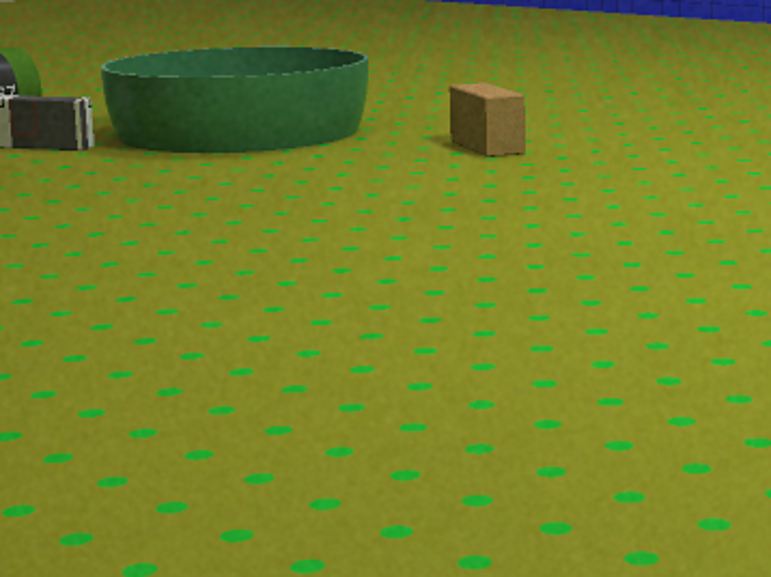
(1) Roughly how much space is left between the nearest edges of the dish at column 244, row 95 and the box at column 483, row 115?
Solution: ~5.3 cm
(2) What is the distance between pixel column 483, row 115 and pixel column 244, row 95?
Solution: ~12.0 cm
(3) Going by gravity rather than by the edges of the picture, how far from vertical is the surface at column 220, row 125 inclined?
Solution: ~13 degrees
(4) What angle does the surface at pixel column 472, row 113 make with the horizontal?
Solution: ~90 degrees
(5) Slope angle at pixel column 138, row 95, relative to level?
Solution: ~86 degrees
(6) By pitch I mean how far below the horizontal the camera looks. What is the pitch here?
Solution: ~14 degrees
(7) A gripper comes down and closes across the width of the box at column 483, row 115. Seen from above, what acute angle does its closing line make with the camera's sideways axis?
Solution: ~17 degrees
